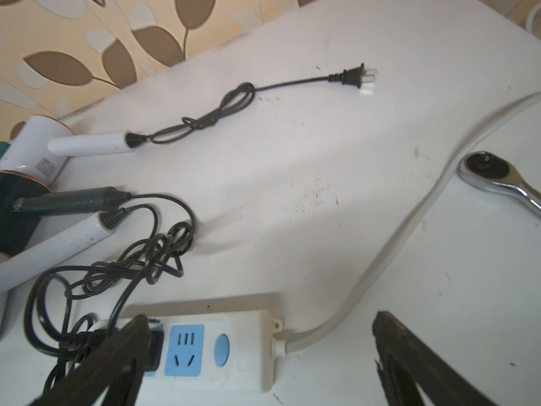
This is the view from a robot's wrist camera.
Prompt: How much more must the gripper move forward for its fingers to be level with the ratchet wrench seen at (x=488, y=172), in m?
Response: 0.122

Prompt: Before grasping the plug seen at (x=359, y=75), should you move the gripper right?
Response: Yes.

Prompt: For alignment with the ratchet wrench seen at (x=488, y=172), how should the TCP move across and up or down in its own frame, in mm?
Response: 195 to the right; 20 up

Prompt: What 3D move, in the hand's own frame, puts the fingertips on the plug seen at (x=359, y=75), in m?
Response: 0.131 to the right; 0.090 up; 0.274 forward

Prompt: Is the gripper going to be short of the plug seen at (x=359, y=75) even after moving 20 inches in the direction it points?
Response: No.

